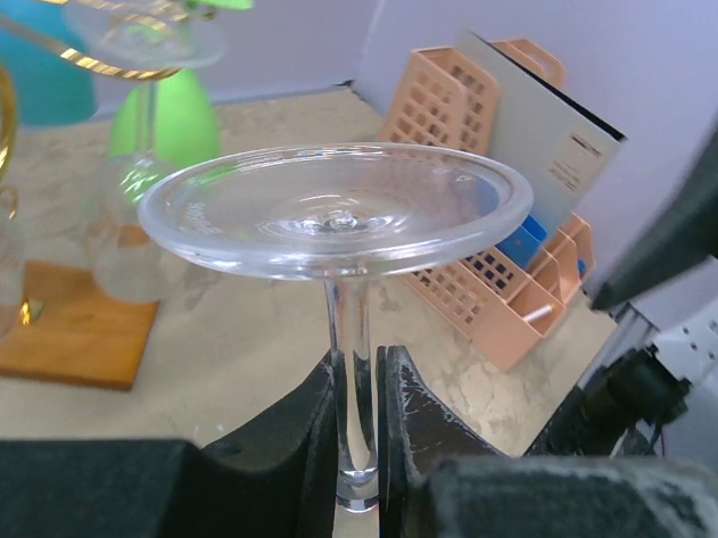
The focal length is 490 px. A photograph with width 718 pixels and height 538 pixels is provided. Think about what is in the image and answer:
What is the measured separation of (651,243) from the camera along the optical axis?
5.55 inches

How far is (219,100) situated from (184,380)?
53.1cm

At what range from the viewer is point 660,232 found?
0.14 m

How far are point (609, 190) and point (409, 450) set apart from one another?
84.0 centimetres

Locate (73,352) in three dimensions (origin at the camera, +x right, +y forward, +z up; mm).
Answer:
(-255, 457, -75)

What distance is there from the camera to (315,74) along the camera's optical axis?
1.00 m

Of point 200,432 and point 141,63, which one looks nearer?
point 141,63

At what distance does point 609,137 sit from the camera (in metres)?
0.51

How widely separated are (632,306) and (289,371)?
2.112 ft

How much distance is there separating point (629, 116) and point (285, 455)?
82.8 cm

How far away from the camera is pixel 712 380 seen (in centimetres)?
76.5

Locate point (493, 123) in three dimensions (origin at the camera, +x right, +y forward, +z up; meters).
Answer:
(0.168, 0.601, 0.182)

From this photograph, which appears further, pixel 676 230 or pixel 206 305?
pixel 206 305

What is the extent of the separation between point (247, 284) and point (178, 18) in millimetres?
369

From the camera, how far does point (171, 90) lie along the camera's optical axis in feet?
1.15

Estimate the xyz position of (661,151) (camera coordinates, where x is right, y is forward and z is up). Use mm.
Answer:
(464, 712, 180)

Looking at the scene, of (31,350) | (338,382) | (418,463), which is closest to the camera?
(418,463)

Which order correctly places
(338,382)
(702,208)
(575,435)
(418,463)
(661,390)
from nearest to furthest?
(418,463) → (338,382) → (702,208) → (661,390) → (575,435)

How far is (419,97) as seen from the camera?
561 mm

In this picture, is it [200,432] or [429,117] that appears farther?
[429,117]

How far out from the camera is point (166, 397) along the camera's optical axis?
476mm

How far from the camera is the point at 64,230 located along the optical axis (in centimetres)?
56.7

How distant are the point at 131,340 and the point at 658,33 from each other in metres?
0.78
